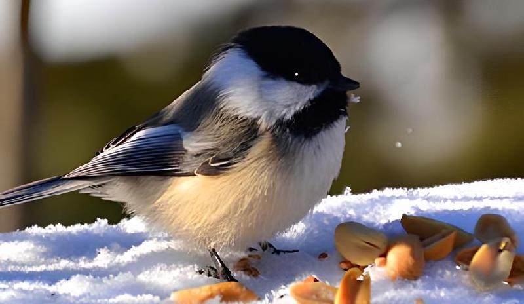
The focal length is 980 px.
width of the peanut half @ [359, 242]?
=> 0.9 cm.
